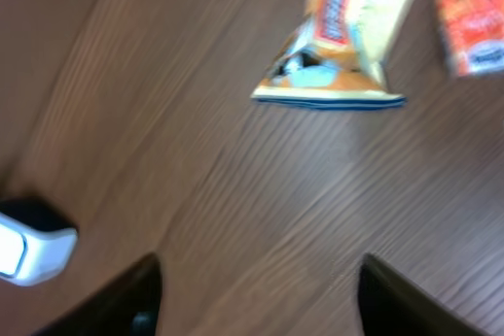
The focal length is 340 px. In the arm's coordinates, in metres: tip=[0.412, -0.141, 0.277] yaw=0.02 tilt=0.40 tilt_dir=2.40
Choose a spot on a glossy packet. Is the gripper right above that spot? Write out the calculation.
Glossy packet: pixel (477, 12)
Where the gripper would land: (336, 143)
Gap right in the picture ≈ 0.116 m
Gap up in the picture ≈ 0.122 m
Picture right, in the arm's axes = (cos(yaw), sin(yaw)) = (cos(0.02), sin(0.02)) = (1.000, 0.020)
Picture up, in the arm's axes = (-sin(yaw), cos(yaw)) = (-0.020, 1.000)
Move = gap right × picture right + gap up × picture up = 0.116 × (1.000, 0.020) + 0.122 × (-0.020, 1.000) = (0.114, 0.124) m
New position = tip + move = (0.412, -0.141) + (0.114, 0.124) = (0.526, -0.017) m
Distance to move = √(0.114² + 0.124²) = 0.168 m
Lined up (within 0.02 m)? 0.168 ≥ 0.02, so no
